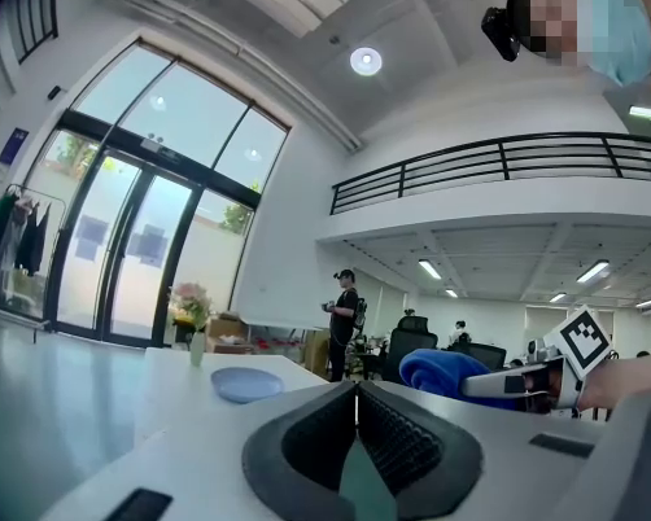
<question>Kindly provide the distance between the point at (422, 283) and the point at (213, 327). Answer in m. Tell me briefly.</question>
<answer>The Euclidean distance from the point at (422, 283) to the point at (213, 327) measures 5.61 metres.</answer>
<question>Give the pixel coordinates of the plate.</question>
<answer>(247, 384)</answer>
